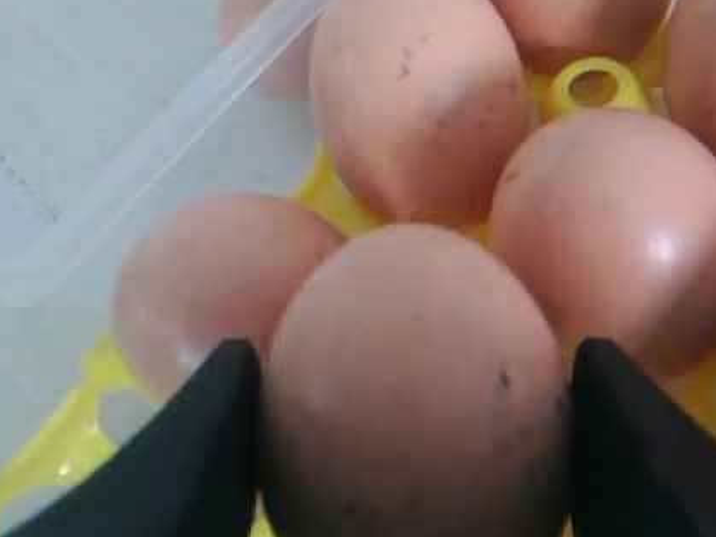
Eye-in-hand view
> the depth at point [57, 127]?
approx. 26.3cm
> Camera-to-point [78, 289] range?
approx. 23.9cm
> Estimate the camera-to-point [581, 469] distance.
approx. 11.1cm
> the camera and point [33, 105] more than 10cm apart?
yes
